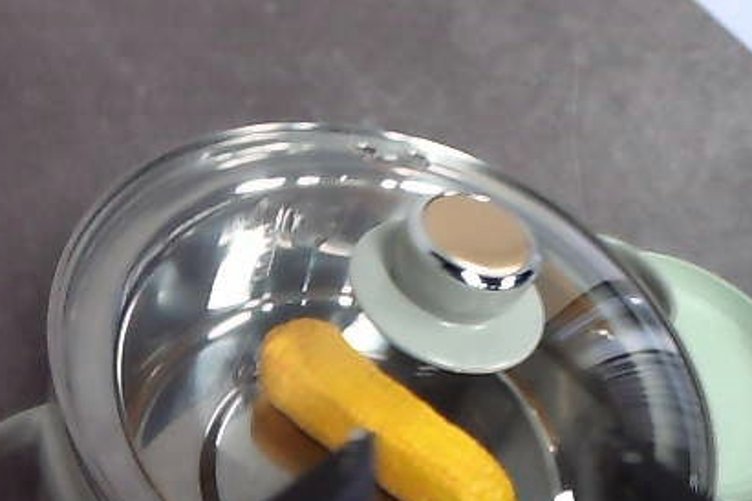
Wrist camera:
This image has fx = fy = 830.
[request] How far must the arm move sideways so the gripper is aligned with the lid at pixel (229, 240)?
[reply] Should be 107 mm to the left.
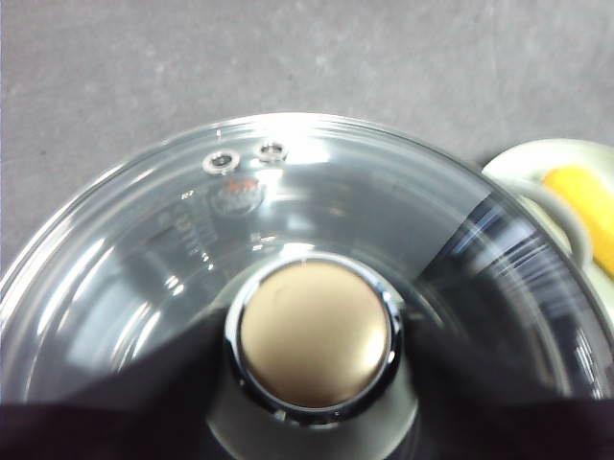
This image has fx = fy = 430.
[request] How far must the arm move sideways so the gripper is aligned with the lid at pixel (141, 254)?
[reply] Should be 81 mm to the left.
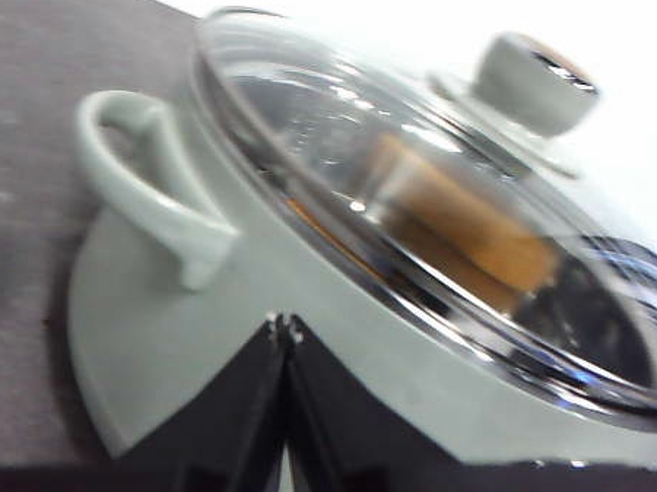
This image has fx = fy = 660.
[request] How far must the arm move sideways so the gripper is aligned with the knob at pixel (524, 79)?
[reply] Should be 86 mm to the right.
